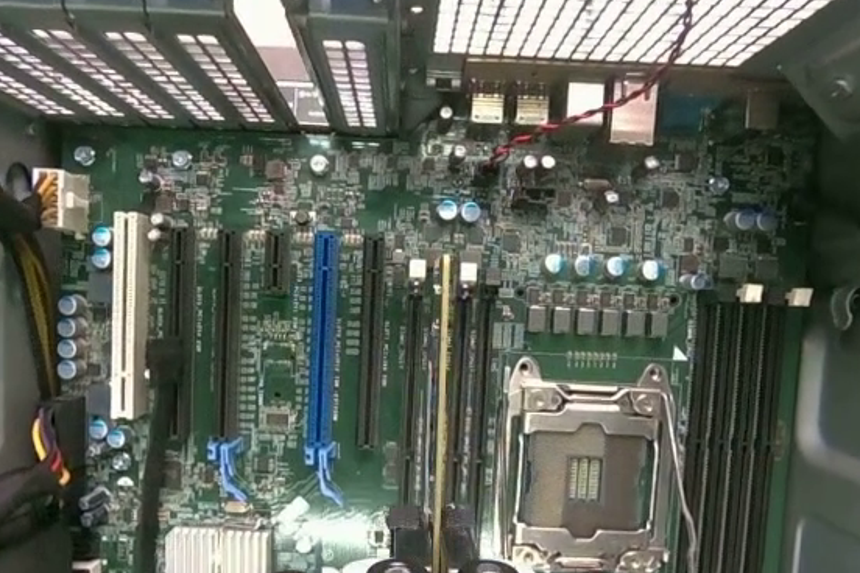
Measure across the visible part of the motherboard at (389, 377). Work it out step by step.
Actual size ≈ 32.1 cm
Opposite edges: (66, 387), (795, 366)
Apparent size = √((795 − 66)² + (387 − 366)²) = 729 px
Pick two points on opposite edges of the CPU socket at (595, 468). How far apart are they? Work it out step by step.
Actual size ≈ 7.8 cm
Opposite edges: (498, 463), (674, 472)
Apparent size = √((674 − 498)² + (472 − 463)²) = 176 px
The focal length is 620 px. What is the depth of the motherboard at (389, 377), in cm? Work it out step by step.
Depth = focal length × actual size / apparent size = 620 × 32.1 / 729 = 27.3 cm
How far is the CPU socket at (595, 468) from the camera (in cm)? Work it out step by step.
Depth = focal length × actual size / apparent size = 620 × 7.8 / 176 = 27.5 cm
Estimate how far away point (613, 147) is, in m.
0.236
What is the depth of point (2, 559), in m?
0.208
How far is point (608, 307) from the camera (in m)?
0.265
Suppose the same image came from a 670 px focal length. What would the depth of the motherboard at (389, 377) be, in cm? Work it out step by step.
Depth = focal length × actual size / apparent size = 670 × 32.1 / 729 = 29.5 cm
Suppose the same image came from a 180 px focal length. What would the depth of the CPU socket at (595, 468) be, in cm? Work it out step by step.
Depth = focal length × actual size / apparent size = 180 × 7.8 / 176 = 8.0 cm
